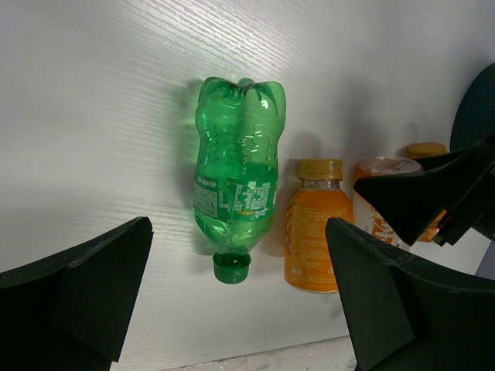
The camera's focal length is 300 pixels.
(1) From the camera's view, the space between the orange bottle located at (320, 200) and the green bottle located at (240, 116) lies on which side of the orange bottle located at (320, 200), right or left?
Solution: left
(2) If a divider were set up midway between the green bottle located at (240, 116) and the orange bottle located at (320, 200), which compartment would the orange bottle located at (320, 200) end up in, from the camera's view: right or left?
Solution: right
